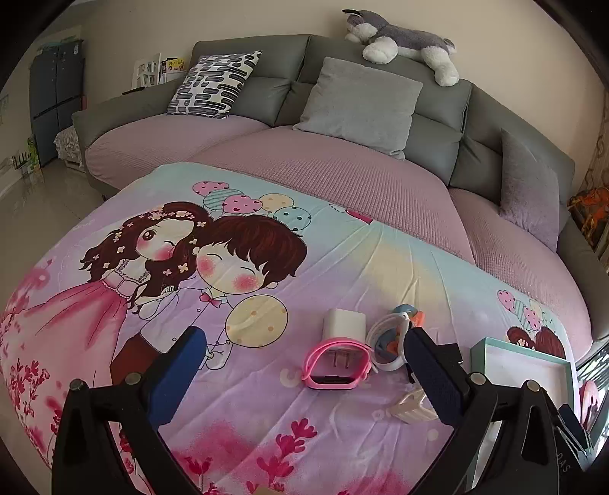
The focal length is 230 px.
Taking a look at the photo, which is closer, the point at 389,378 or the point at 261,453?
the point at 261,453

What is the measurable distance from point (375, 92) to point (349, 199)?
1.814 feet

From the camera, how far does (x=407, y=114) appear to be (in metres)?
0.672

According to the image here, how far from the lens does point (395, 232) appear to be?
39.5 cm

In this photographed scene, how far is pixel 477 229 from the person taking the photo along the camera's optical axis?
1.744 feet

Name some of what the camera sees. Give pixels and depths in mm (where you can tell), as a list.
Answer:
- grey sofa (437, 149): 744 mm
- white plug adapter (343, 324): 222 mm
- cartoon-printed cloth (267, 400): 180 mm
- pink watch (335, 366): 207 mm
- plush dog (404, 42)

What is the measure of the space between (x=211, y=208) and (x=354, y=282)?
24.1 cm

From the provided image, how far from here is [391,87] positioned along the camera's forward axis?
64.5 cm

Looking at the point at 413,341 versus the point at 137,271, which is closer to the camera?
the point at 413,341

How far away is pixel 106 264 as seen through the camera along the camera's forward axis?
0.233 metres

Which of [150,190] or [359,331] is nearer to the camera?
[359,331]

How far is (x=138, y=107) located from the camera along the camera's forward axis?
82.5cm

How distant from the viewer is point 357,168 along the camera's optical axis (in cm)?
55.9

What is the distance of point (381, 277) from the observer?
0.303 metres

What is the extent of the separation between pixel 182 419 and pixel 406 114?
0.979 m

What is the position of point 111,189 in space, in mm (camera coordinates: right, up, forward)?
(-779, 298, 677)

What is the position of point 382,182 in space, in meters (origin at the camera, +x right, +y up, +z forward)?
(0.195, 0.198, 0.533)

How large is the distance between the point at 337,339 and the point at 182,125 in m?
0.944
